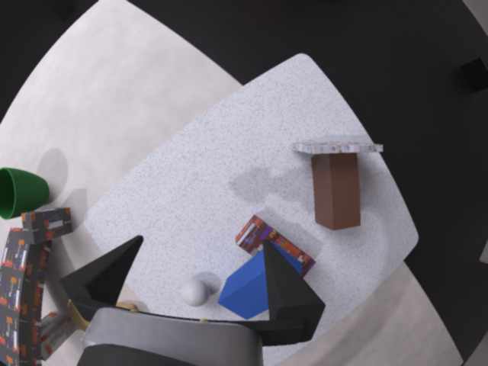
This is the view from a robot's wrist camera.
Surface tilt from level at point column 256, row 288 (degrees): 29
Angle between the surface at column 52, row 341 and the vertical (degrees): 0
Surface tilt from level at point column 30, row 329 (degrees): 90
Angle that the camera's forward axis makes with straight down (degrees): 4
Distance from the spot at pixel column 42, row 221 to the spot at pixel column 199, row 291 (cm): 24.0
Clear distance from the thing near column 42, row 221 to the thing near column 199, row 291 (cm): 20.3
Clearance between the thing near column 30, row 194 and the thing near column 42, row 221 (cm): 1.9
